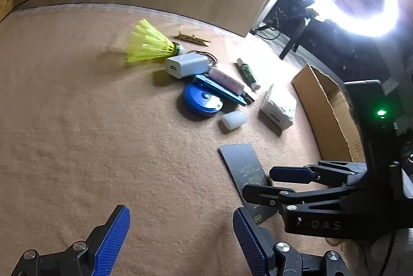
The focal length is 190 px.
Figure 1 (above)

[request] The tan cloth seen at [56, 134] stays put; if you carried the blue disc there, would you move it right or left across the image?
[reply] Left.
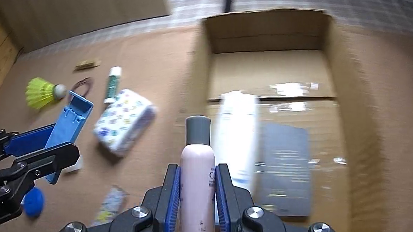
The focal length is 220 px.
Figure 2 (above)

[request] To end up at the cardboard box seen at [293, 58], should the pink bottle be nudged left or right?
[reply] Right.
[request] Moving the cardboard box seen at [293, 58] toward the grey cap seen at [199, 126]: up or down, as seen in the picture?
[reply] Down.
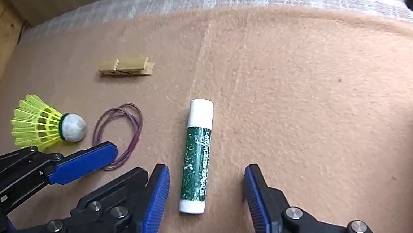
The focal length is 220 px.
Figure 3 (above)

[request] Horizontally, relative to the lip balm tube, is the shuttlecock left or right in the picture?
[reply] Left.
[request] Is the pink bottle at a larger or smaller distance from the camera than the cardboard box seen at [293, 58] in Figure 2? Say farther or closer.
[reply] Closer.
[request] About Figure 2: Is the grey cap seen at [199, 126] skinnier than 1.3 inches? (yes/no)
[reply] Yes.
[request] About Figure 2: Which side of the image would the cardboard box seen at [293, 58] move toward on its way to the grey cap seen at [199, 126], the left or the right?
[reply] Left.
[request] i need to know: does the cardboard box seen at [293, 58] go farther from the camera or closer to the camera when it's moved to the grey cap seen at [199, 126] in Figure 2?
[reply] Closer.
